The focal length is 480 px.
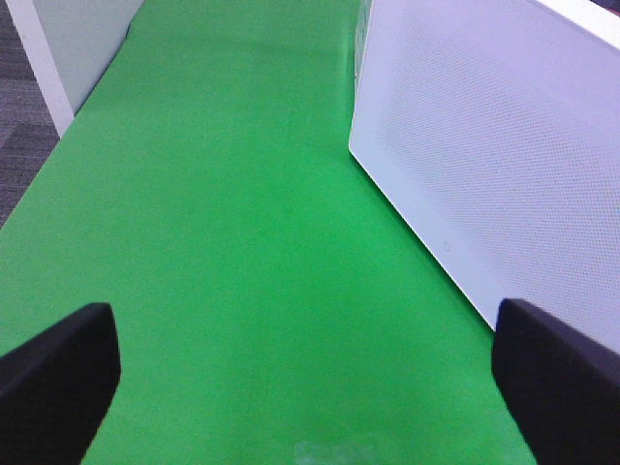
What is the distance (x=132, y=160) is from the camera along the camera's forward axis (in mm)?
535

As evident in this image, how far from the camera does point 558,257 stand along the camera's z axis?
1.026 ft

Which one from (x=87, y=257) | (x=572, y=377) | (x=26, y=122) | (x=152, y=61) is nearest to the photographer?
(x=572, y=377)

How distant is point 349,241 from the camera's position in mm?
466

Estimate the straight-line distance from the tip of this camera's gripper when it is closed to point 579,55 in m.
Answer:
0.226

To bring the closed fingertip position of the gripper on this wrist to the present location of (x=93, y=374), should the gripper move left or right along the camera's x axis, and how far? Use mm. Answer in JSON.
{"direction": "left", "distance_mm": 47}

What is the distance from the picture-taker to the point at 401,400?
1.198ft

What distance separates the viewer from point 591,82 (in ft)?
0.831

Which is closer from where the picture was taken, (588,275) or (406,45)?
(588,275)

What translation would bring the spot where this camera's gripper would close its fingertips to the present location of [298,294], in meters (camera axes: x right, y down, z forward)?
(-0.008, 0.042, 0.304)

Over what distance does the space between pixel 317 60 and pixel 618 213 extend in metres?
0.497

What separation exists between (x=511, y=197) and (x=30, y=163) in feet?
6.137

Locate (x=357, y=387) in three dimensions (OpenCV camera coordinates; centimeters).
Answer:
(3.8, 13.6, 37.1)

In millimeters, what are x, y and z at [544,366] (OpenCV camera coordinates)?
(49, 32, 100)

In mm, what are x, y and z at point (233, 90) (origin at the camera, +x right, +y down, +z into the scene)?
(-98, -159, 629)

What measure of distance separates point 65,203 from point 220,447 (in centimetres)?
29.3

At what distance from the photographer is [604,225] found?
10.80 inches

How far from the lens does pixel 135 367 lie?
1.237 ft

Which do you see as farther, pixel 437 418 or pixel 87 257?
pixel 87 257

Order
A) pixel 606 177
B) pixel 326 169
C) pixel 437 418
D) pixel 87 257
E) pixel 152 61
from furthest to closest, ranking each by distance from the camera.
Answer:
pixel 152 61
pixel 326 169
pixel 87 257
pixel 437 418
pixel 606 177

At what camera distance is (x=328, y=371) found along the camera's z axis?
1.241 feet

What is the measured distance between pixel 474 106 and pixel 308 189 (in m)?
0.216

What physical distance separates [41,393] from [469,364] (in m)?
0.358

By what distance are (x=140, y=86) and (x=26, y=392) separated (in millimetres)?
603

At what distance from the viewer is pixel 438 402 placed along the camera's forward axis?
365 mm

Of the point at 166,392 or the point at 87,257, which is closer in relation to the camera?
the point at 166,392

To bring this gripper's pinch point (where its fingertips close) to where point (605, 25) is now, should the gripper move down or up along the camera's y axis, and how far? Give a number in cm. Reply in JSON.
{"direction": "up", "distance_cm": 12.5}
